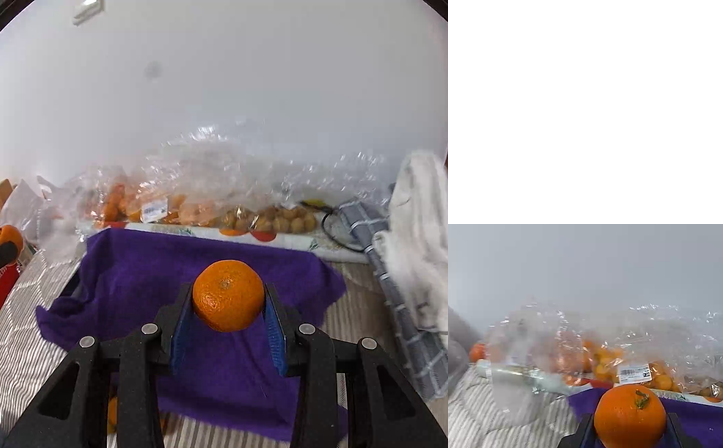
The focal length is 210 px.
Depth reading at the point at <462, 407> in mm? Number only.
277
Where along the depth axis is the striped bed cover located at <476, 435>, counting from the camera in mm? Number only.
240
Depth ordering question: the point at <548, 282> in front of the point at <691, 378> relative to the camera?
No
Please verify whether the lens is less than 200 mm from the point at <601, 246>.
No
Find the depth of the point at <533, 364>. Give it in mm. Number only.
324
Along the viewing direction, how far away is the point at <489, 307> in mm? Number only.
458
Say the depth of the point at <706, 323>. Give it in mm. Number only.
336
